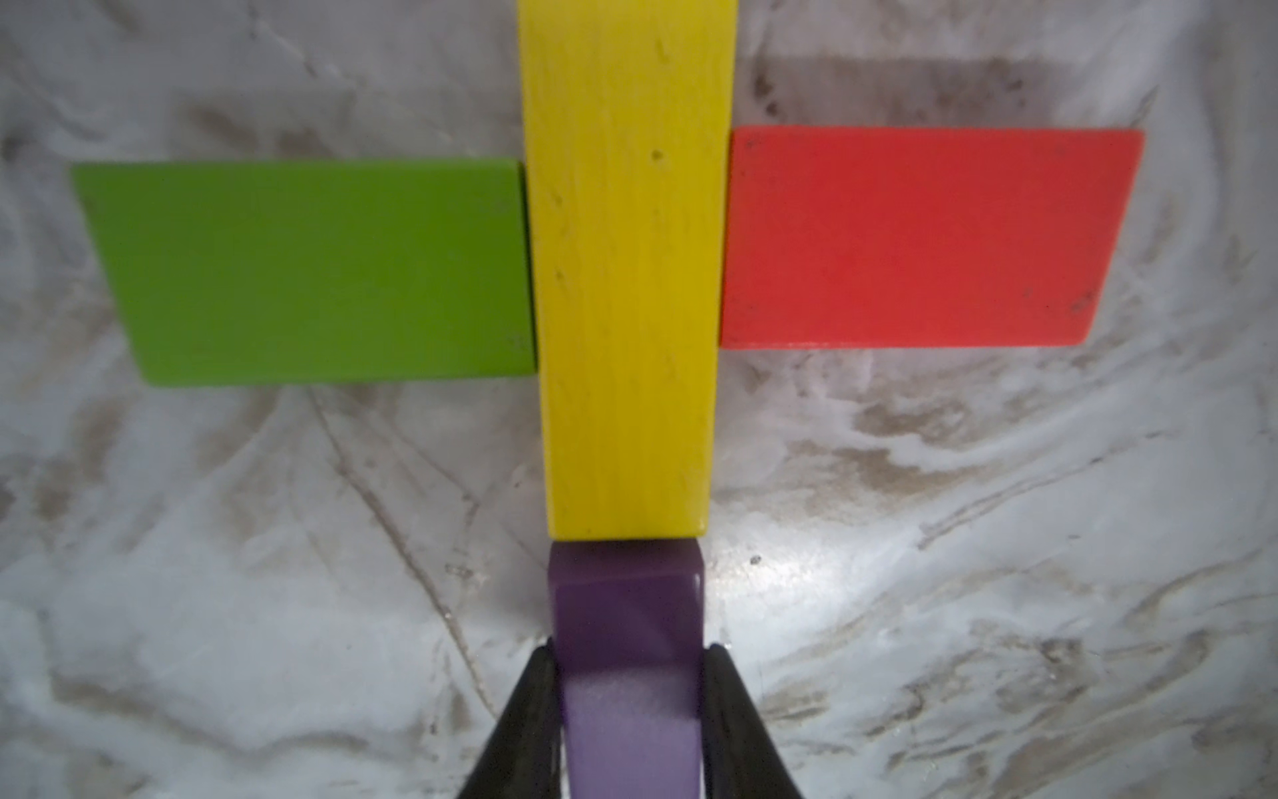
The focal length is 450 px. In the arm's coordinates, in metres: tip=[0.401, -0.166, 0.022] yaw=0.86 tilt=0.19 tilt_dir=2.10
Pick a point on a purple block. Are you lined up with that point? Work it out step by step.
Purple block: pixel (626, 690)
Where the gripper would land: (630, 668)
Gap right in the image ≈ -0.001 m
Gap up in the image ≈ 0.000 m
Image right, in the arm's axes = (cos(yaw), sin(yaw)) = (cos(0.86), sin(0.86)) = (0.652, 0.758)
Image up, in the arm's axes = (-sin(yaw), cos(yaw)) = (-0.758, 0.652)
Move = gap right × image right + gap up × image up = -0.001 × (0.652, 0.758) + 0.000 × (-0.758, 0.652) = (-0.001, -0.001) m
Goal = tip + move = (0.401, -0.166) + (-0.001, -0.001) = (0.400, -0.167) m
Length of the move = √((-0.001)² + (-0.001)²) = 0.001 m
Lined up (within 0.02 m)? 0.001 < 0.02, so yes
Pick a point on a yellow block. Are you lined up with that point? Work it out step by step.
Yellow block: pixel (626, 277)
Where the gripper would land: (630, 668)
Gap right in the image ≈ -0.001 m
Gap up in the image ≈ 0.075 m
Image right, in the arm's axes = (cos(yaw), sin(yaw)) = (cos(0.86), sin(0.86)) = (0.652, 0.758)
Image up, in the arm's axes = (-sin(yaw), cos(yaw)) = (-0.758, 0.652)
Move = gap right × image right + gap up × image up = -0.001 × (0.652, 0.758) + 0.075 × (-0.758, 0.652) = (-0.058, 0.048) m
Goal = tip + move = (0.401, -0.166) + (-0.058, 0.048) = (0.343, -0.118) m
Length of the move = √((-0.058)² + 0.048²) = 0.075 m
Lined up (within 0.02 m)? 0.075 ≥ 0.02, so no
